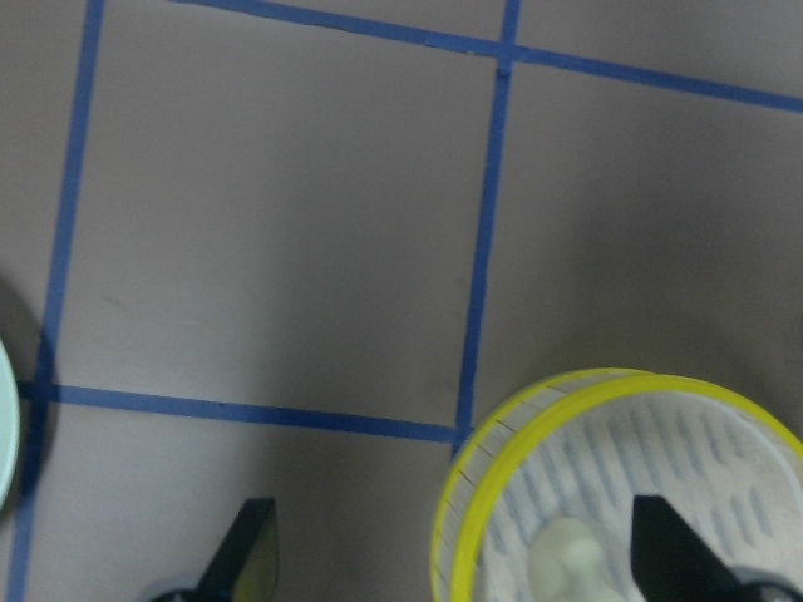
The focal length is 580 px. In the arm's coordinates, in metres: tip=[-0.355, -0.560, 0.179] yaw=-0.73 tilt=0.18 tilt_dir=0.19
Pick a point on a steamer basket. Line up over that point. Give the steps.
Steamer basket: pixel (458, 503)
Going straight down, the gripper lands at: (391, 412)
Offset right in the image: about 0.032 m
Offset up in the image: about -0.043 m
Image right, in the arm's axes = (cos(yaw), sin(yaw)) = (cos(-0.73), sin(-0.73)) = (0.745, -0.667)
Image up, in the arm's axes = (-sin(yaw), cos(yaw)) = (0.667, 0.745)
Move = offset right * image right + offset up * image up = 0.032 * (0.745, -0.667) + (-0.043) * (0.667, 0.745) = (-0.005, -0.053) m
New position = tip + move = (-0.355, -0.560) + (-0.005, -0.053) = (-0.360, -0.613) m
Length of the move = sqrt((-0.005)^2 + (-0.053)^2) = 0.053 m
Lined up to begin with (within 0.02 m)? 0.053 >= 0.02, so no
